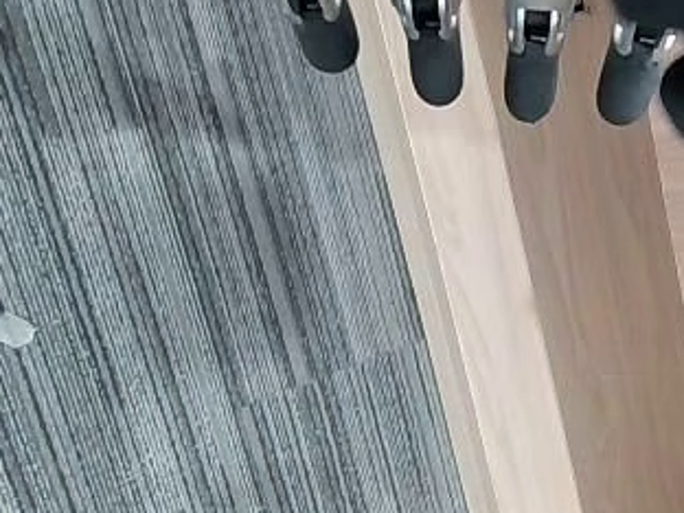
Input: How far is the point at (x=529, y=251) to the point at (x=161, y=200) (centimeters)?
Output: 35.7 centimeters.
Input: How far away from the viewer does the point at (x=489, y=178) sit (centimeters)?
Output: 69.0 centimeters.
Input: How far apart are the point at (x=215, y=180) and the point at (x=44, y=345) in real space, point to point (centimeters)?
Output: 19.0 centimeters.
